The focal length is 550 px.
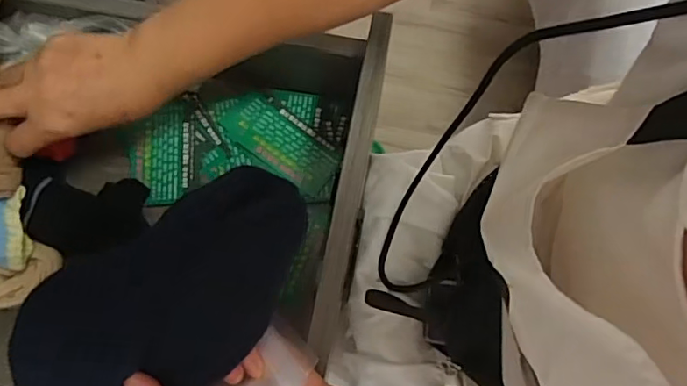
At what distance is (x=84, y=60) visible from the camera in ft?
1.26

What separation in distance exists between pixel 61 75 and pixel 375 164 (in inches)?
10.73

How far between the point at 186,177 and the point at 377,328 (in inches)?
8.64

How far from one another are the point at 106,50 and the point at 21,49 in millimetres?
121

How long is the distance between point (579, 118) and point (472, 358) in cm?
22.2

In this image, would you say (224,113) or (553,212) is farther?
(224,113)

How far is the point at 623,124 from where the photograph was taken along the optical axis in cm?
26.0

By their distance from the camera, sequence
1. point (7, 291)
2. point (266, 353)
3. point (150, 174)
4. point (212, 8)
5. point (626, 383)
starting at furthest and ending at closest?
point (150, 174), point (7, 291), point (212, 8), point (266, 353), point (626, 383)

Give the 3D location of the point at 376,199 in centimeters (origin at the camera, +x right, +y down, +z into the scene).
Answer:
(3.0, 0.6, 50.5)

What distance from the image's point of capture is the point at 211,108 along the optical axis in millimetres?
528

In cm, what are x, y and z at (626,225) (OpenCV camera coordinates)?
(13.3, 1.5, 25.6)

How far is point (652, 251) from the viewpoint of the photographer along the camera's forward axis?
0.794 feet

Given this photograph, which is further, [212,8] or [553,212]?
[212,8]

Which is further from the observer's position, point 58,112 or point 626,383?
point 58,112

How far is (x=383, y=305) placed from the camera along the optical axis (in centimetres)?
42.9

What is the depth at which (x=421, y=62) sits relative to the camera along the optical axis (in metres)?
1.18

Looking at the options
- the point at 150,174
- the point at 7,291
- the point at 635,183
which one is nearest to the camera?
the point at 635,183

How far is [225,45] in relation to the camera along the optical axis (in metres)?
0.38

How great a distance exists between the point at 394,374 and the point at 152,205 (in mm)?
261

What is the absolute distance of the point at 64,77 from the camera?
37.7 cm

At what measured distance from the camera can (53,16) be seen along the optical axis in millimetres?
468

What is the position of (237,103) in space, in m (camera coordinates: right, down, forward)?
(-0.102, -0.086, 0.524)

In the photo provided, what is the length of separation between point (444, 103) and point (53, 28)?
2.881 feet
